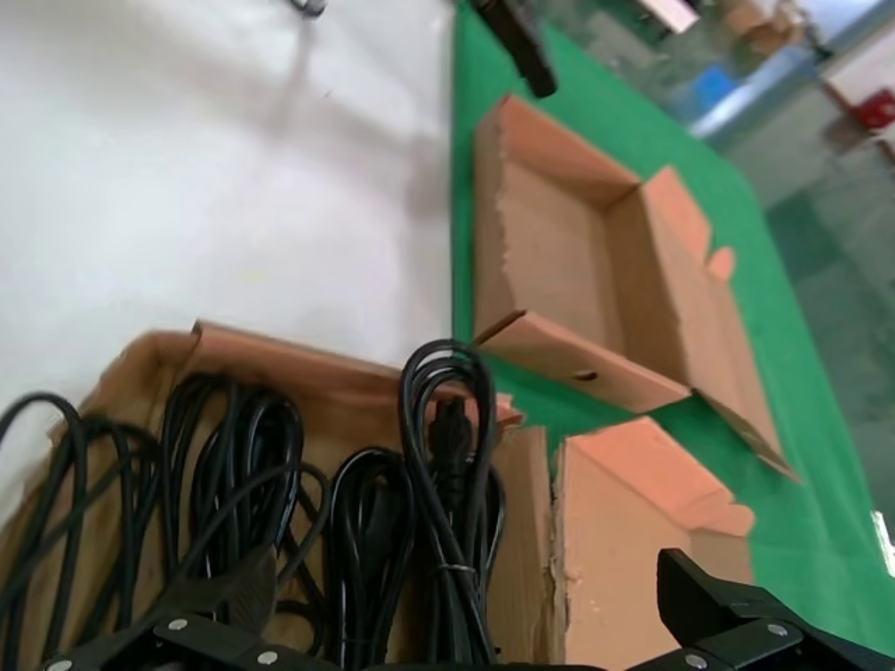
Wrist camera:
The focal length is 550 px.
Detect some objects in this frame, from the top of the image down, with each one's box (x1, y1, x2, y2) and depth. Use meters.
- open cardboard box: [475, 96, 792, 474], 0.525 m
- open cardboard box: [0, 326, 750, 671], 0.296 m
- coiled black cable: [399, 340, 505, 664], 0.265 m
- coiled black cable: [0, 375, 330, 670], 0.235 m
- coiled black cable: [327, 447, 417, 671], 0.271 m

